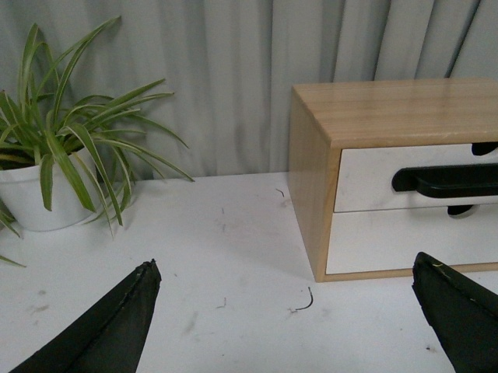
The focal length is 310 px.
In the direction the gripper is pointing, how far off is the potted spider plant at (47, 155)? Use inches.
12.5 in.
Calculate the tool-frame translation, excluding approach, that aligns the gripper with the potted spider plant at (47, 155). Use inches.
11.4 in left and 4.0 in down.
